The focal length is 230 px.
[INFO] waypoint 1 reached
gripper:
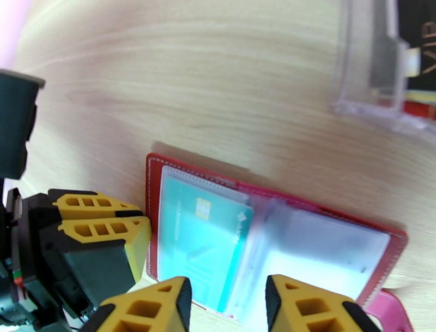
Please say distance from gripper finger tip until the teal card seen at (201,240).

roughly 4.2 cm

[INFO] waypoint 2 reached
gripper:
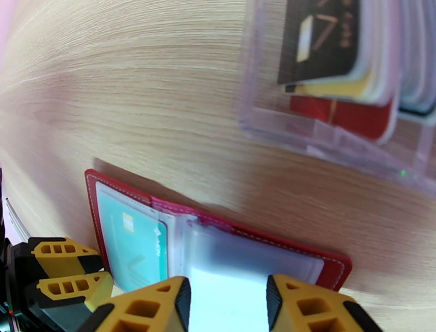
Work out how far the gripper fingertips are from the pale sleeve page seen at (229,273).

roughly 1.2 cm

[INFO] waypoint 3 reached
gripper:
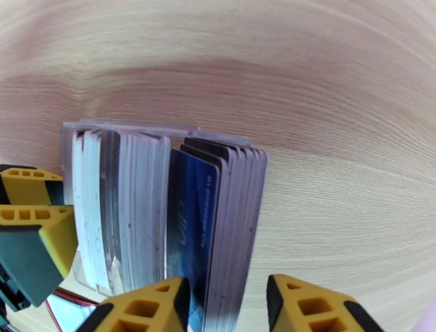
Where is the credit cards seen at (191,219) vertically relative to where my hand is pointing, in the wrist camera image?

2.8 cm up

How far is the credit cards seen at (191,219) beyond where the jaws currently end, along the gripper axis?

roughly 1.2 cm

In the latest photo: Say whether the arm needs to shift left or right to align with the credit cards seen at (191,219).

left

